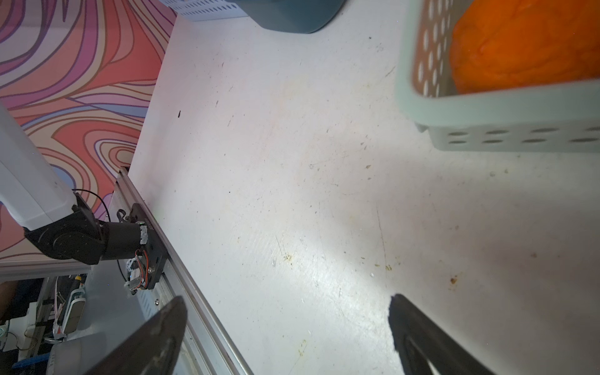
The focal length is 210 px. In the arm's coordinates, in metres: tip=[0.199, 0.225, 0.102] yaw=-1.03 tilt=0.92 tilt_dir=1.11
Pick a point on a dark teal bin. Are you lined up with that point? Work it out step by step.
Dark teal bin: pixel (290, 16)
Where the gripper would land, going straight down: (358, 282)
Offset right in the image ≈ -0.034 m
Offset up in the image ≈ 0.235 m
Image right, in the arm's axes = (cos(yaw), sin(yaw)) = (cos(-1.03), sin(-1.03)) = (0.515, -0.857)
Image up, in the arm's axes = (-sin(yaw), cos(yaw)) = (0.857, 0.515)
Move = offset right × image right + offset up × image up = -0.034 × (0.515, -0.857) + 0.235 × (0.857, 0.515) = (0.184, 0.150) m
Goal = tip + move = (0.199, 0.225) + (0.184, 0.150) = (0.383, 0.375) m
Length of the move = √(0.184² + 0.150²) = 0.237 m
Lined up (within 0.02 m)? 0.237 ≥ 0.02, so no
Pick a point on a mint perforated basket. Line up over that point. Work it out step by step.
Mint perforated basket: pixel (457, 127)
Where the gripper would land, going straight down: (358, 282)
Offset right in the image ≈ 0.071 m
Offset up in the image ≈ 0.065 m
Image right, in the arm's axes = (cos(yaw), sin(yaw)) = (cos(-1.03), sin(-1.03)) = (0.515, -0.857)
Image up, in the arm's axes = (-sin(yaw), cos(yaw)) = (0.857, 0.515)
Move = offset right × image right + offset up × image up = 0.071 × (0.515, -0.857) + 0.065 × (0.857, 0.515) = (0.092, -0.027) m
Goal = tip + move = (0.199, 0.225) + (0.092, -0.027) = (0.291, 0.198) m
Length of the move = √(0.092² + (-0.027)²) = 0.096 m
Lined up before moving (within 0.02 m)? 0.096 ≥ 0.02, so no
